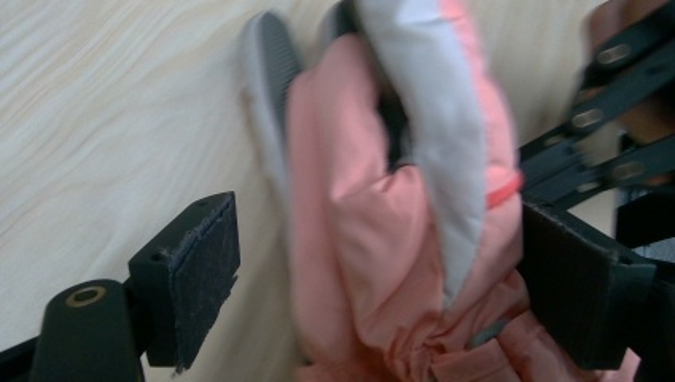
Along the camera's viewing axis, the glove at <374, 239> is 84 millimetres out.
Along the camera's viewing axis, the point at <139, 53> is 155 millimetres out.
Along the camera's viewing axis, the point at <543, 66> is 236 millimetres out.
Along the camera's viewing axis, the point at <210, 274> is 83 millimetres out.
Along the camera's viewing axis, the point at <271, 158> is 137 millimetres out.
